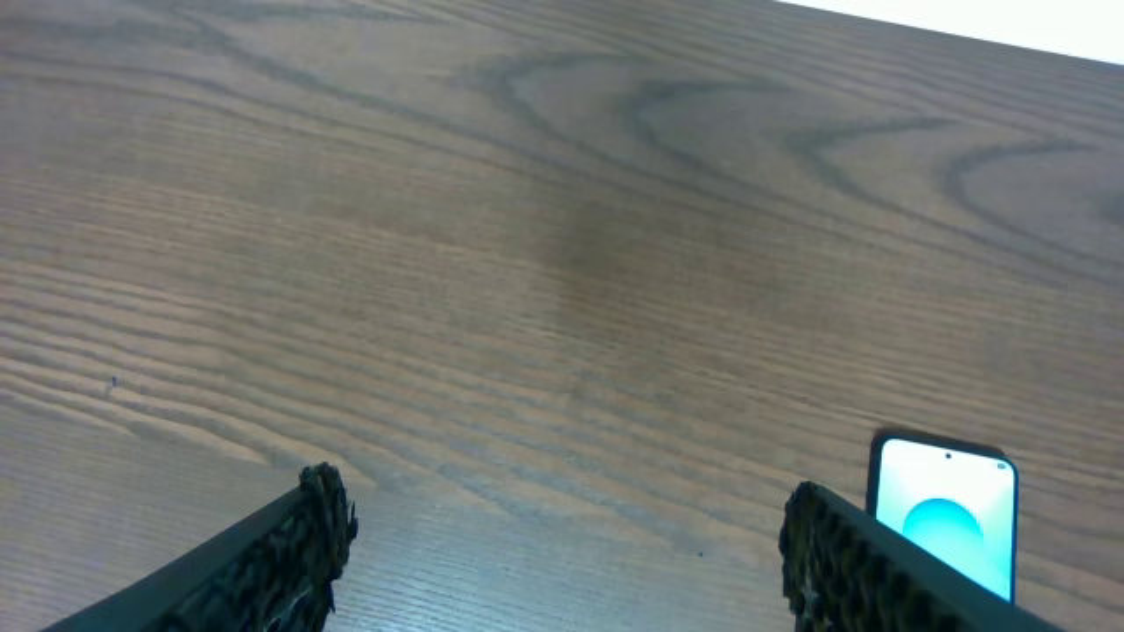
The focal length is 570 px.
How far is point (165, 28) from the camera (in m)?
0.363
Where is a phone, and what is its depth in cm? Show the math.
Location: (942, 481)
Edge pixels: (868, 497), (1016, 527)
Span in pixels = √((1016 − 868)² + (527 − 497)²) = 151 px
Physical span ≈ 7.7 cm
Depth = focal length × physical span ÷ span in pixels = 570 × 7.7 ÷ 151 = 29.1 cm
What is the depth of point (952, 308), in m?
0.332
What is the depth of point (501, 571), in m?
0.296
